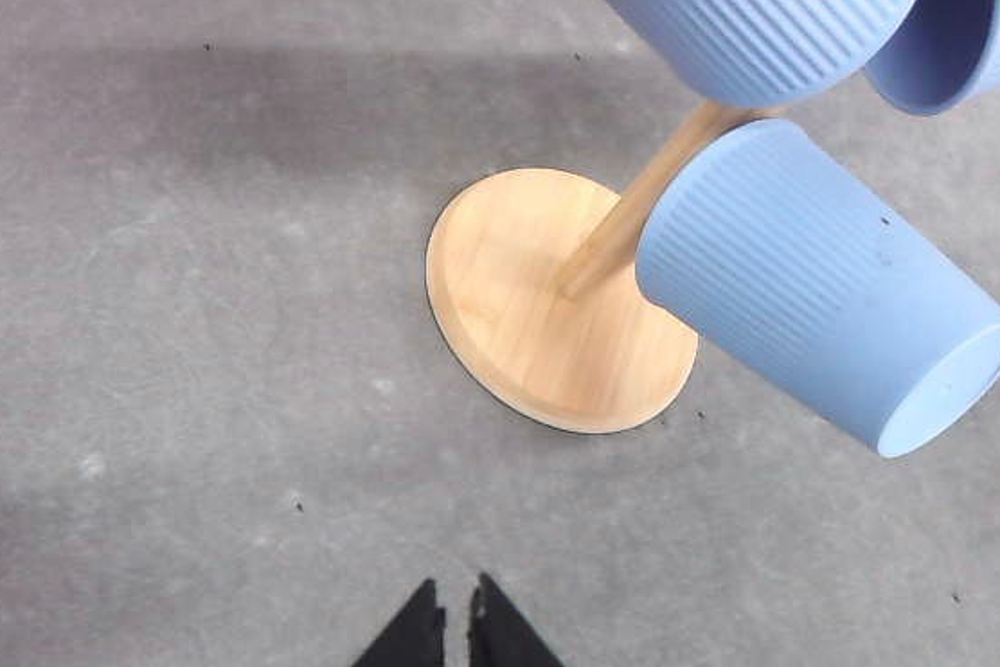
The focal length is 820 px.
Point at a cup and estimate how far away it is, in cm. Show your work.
Location: (770, 249)
Edge pixels: (681, 175), (958, 418)
Size in the image = sqrt((958 - 681)^2 + (418 - 175)^2) = 368 px
Real size ≈ 12.0 cm
Depth = focal length * real size / size in the image = 820 * 12.0 / 368 = 26.7 cm
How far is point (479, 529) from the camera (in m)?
0.360
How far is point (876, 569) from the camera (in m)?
0.430
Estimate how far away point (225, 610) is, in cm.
31.0
